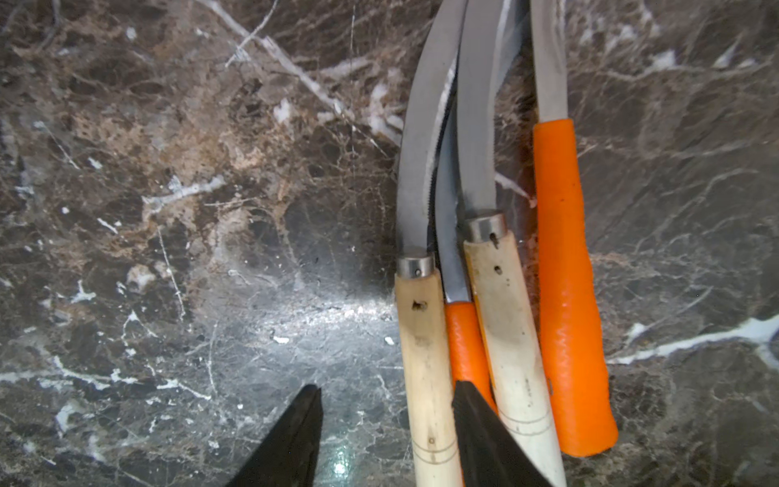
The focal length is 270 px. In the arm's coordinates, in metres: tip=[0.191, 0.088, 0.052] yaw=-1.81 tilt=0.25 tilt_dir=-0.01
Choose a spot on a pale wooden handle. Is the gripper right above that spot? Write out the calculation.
Pale wooden handle: at (418, 293)
Where the gripper would land: (395, 326)
Error right in the picture ≈ 0.010 m
Error up in the picture ≈ 0.025 m
Picture right, in the arm's axes = (cos(yaw), sin(yaw)) = (cos(-1.81), sin(-1.81)) = (-0.237, -0.972)
Picture up, in the arm's axes = (-sin(yaw), cos(yaw)) = (0.972, -0.237)
Move = error right · picture right + error up · picture up = 0.010 · (-0.237, -0.972) + 0.025 · (0.972, -0.237) = (0.022, -0.016) m
Goal = tip + move = (0.191, 0.088) + (0.022, -0.016) = (0.213, 0.072) m
Length of the move = √(0.022² + (-0.016)²) = 0.027 m
Lined up (within 0.02 m)? 0.027 ≥ 0.02, so no
